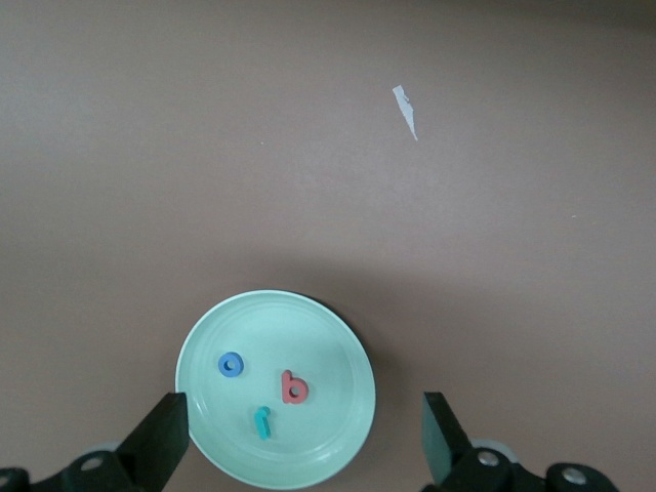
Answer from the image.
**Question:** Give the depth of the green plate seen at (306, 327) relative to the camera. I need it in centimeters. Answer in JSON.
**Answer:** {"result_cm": 39}

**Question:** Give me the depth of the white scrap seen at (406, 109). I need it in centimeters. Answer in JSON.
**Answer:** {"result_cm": 37}

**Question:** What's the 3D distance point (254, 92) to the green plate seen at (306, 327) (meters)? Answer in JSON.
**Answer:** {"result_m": 0.24}

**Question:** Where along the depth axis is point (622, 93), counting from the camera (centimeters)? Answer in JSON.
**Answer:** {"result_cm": 35}

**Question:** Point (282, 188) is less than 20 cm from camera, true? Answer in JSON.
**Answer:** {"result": false}

